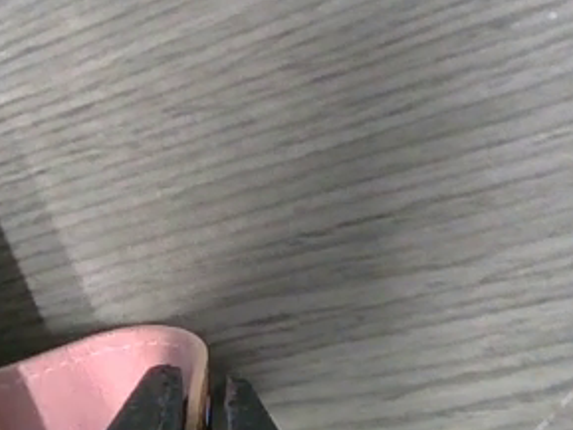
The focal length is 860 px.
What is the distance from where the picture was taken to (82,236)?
146 millimetres

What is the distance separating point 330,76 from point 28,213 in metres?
0.058

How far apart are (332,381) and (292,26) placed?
5.9 cm

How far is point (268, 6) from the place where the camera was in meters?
0.126

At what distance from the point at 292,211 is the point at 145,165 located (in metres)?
0.025

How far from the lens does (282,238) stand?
0.138 metres

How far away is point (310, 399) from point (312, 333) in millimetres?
13

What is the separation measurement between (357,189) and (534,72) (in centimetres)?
3.0

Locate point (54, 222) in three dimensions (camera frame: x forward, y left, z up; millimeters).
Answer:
(146, 40, -1)

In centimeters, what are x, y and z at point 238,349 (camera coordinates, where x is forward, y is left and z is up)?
(14.7, 0.8, -2.3)

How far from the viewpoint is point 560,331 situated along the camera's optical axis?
0.134m

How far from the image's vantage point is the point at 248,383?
0.134 metres

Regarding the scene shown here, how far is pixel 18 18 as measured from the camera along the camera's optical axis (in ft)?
0.442

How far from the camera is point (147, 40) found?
13.2 cm

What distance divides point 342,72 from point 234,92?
0.65 inches

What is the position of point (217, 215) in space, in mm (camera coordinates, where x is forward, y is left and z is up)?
(139, 11, 0)

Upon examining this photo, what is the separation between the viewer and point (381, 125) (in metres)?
0.129

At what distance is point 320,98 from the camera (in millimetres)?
129

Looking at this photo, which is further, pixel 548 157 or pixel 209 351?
pixel 209 351
